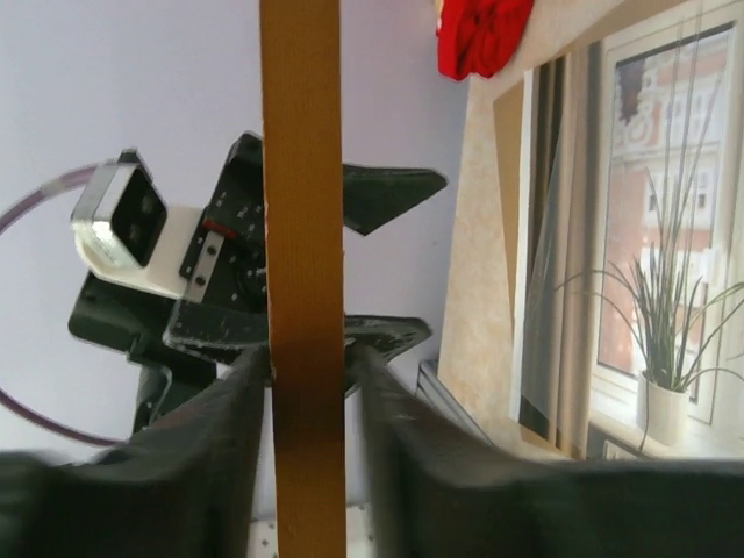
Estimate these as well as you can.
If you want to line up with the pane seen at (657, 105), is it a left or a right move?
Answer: Measured against the claw, the pane seen at (657, 105) lies right.
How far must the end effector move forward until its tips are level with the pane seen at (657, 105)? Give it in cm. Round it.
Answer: The pane seen at (657, 105) lies ahead of the gripper tips, along the gripper axis, by 27 cm.
